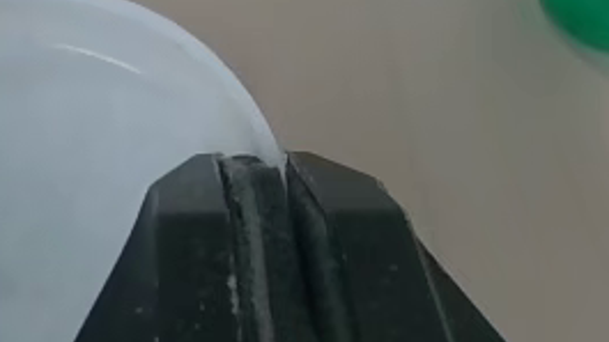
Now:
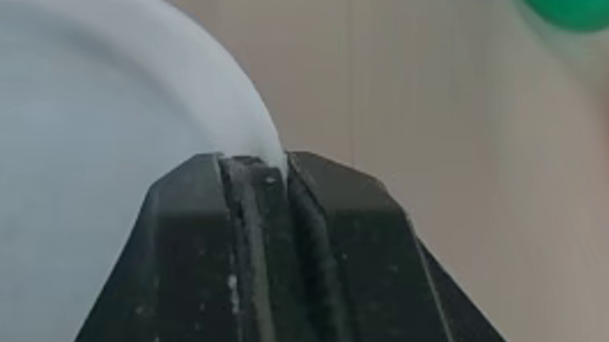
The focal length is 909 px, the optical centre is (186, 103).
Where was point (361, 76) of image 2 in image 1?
[424, 142]
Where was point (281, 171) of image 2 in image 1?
on the gripper
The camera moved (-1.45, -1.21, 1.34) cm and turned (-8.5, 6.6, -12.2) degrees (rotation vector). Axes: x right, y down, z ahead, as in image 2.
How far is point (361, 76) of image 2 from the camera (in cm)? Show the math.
Match in image 1: (424, 142)
Lens distortion: small
With the camera's turn undone = (424, 142) rotated by (8.5, -6.6, 12.2) degrees = (317, 46)
Disparity in x = 317 − 361 = -44 px
Pixels from centre = 317 − 186 = 131 px
Depth = (focal length × move right − pixels from centre × move ahead) / disparity = (909 × (-1.45) − 131 × 1.34) / (-44) = (-1318.05 − 175.54) / (-44) = -1493.59 / (-44) = 33.9 cm
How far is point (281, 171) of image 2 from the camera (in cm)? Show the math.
Match in image 1: it moves with the camera, so can't triangulate
Estimated depth ≈ 9.6 cm
